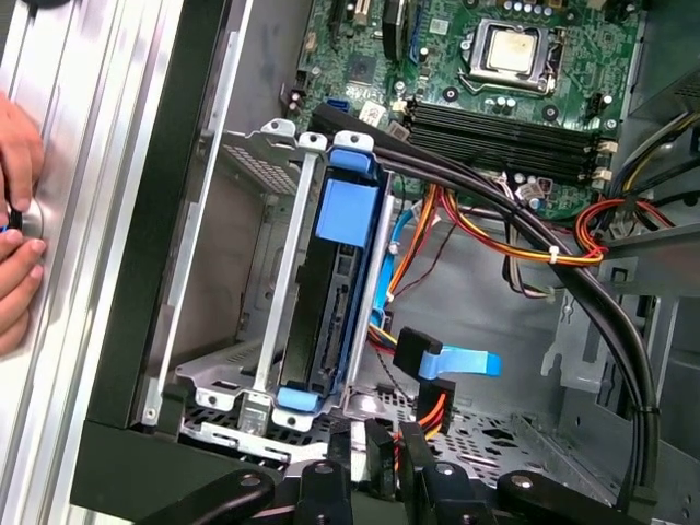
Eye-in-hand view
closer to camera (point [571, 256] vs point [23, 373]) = point [571, 256]
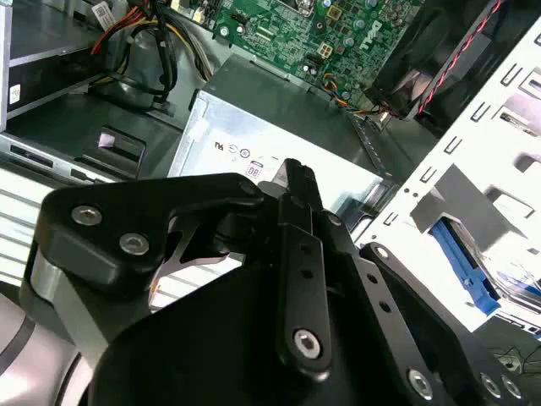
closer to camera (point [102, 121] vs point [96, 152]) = point [96, 152]
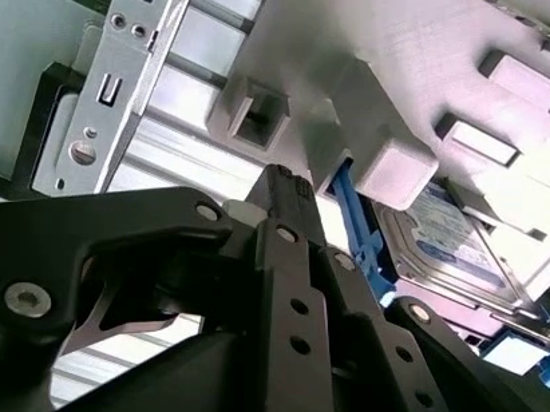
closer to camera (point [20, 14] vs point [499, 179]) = point [20, 14]
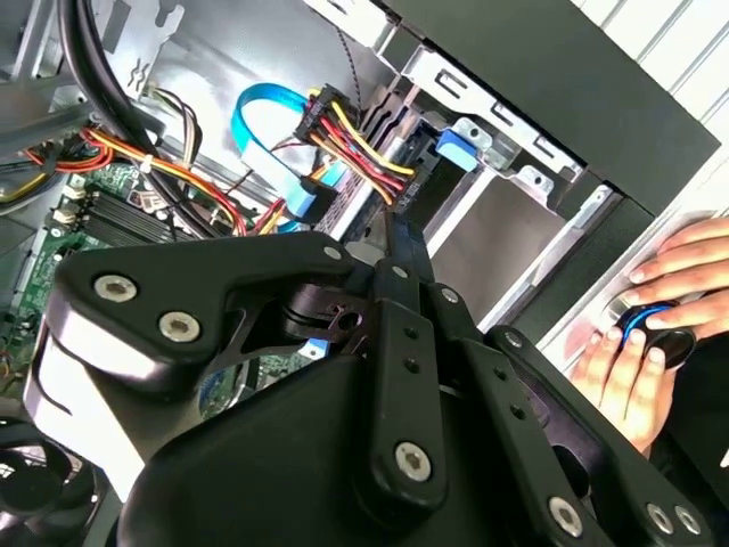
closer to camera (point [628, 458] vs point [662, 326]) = point [628, 458]
